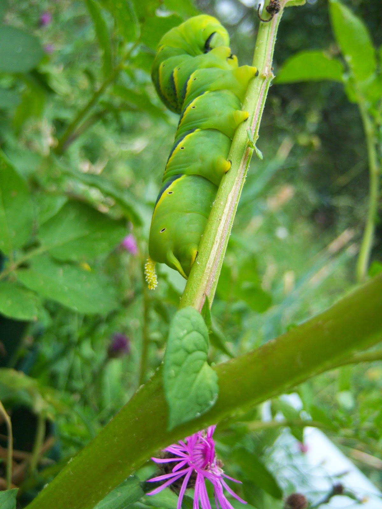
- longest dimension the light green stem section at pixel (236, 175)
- 11.4 cm.
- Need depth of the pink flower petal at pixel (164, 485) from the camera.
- 19.5 cm.
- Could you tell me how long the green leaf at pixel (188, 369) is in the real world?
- 3.1 cm.
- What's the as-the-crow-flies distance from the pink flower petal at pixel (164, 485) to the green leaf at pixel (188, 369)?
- 6.2 cm.
